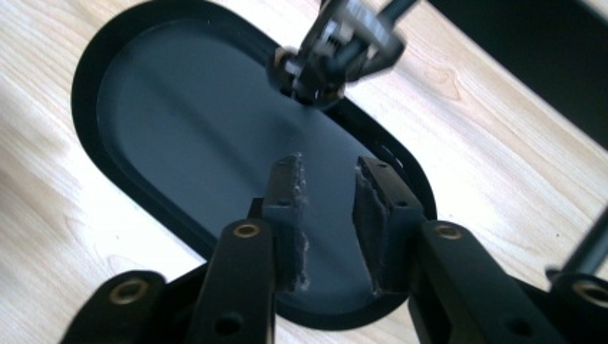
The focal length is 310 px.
Input: Taking 10 cm as the threshold, is the spot at (36, 116) beyond it from the camera? Reply YES or NO.
Output: YES
Input: Does the spot at (224, 101) fall at a range of less than 20 cm from the camera? Reply YES or NO.
Output: NO
Input: Determine whether the spot at (476, 70) is located at a distance greater than 20 cm from the camera. Reply YES or NO.
Output: YES
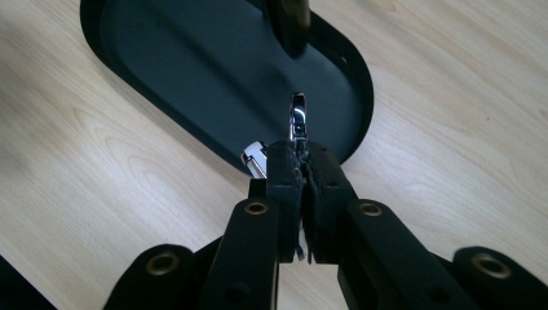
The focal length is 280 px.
Input: Taking 15 cm as the threshold, is the spot at (385, 70) beyond it from the camera? Reply YES or NO.
Output: YES
Input: Does the spot at (168, 171) fall at a range of less than 20 cm from the camera? Reply YES or NO.
Output: NO
Input: Determine whether the spot at (168, 212) is located at a distance greater than 40 cm from the camera. Reply YES or NO.
Output: NO
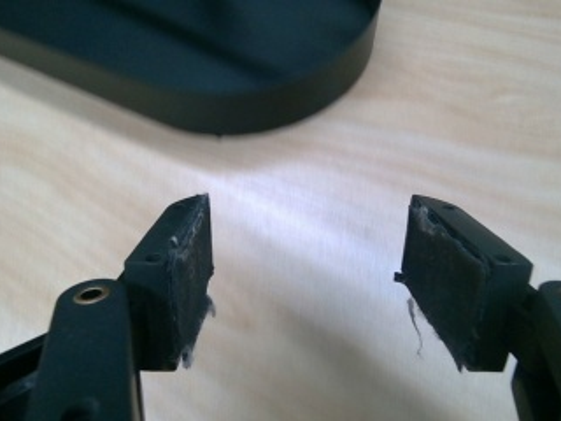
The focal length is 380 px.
Input: Taking 40 cm as the threshold, is the spot at (318, 156) beyond it from the camera? Reply YES or NO.
Output: NO
Input: Does the spot at (202, 28) fall at a range of less than 10 cm from the camera? Reply YES or NO.
Output: NO
Input: Determine whether the spot at (16, 95) is located at a distance greater than 10 cm from the camera. Reply YES or NO.
Output: YES
